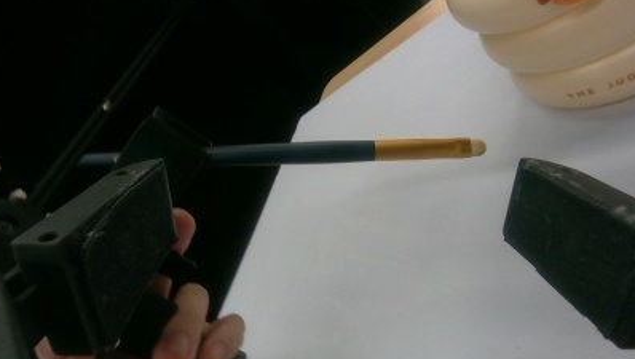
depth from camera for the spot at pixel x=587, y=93 17.6cm.
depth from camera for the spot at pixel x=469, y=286 19.9cm.
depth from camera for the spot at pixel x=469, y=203 22.9cm.
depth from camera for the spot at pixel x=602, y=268 6.5cm.
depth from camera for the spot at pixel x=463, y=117 27.7cm.
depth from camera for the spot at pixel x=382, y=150 12.3cm.
